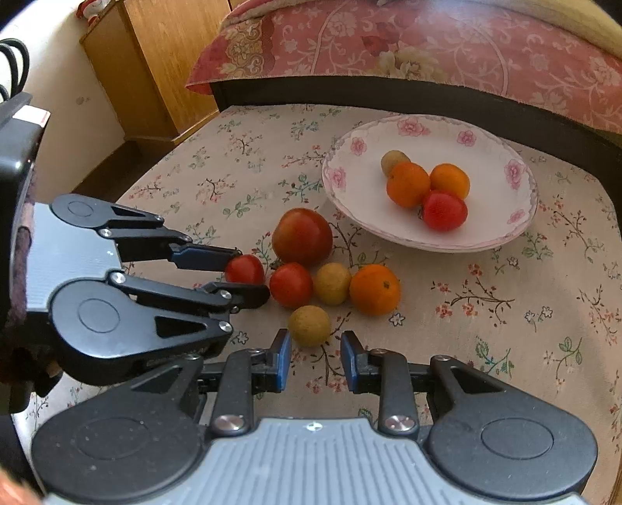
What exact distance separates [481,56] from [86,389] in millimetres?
516

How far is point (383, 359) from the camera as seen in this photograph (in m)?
0.096

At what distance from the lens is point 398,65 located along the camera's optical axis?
10.70 inches

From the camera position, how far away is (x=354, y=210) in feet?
0.716

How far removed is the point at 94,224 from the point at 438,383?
180 millimetres

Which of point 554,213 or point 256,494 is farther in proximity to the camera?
point 554,213

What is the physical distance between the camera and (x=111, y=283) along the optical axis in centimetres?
10.8

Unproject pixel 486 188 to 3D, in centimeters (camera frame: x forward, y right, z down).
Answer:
(21.7, 15.3, -7.1)

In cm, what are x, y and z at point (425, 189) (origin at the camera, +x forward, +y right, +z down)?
(20.1, 8.4, -6.0)

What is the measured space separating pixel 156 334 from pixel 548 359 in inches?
8.70

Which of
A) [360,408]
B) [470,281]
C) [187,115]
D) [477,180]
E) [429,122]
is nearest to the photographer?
[360,408]

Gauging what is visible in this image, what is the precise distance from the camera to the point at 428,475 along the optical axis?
0.122ft

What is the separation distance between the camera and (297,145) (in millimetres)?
323

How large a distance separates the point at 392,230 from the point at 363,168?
8.3 centimetres

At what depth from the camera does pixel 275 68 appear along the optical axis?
1.164 feet

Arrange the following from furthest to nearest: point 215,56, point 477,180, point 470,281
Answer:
point 215,56 > point 477,180 > point 470,281

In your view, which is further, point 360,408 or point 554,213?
point 554,213

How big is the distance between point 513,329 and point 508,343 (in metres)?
0.011

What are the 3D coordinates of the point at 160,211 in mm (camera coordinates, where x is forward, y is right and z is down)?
(299, -177, -68)

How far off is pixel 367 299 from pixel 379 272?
0.058ft

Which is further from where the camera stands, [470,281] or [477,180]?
[477,180]

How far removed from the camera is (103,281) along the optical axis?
0.348 ft

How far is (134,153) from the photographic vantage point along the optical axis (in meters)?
1.008
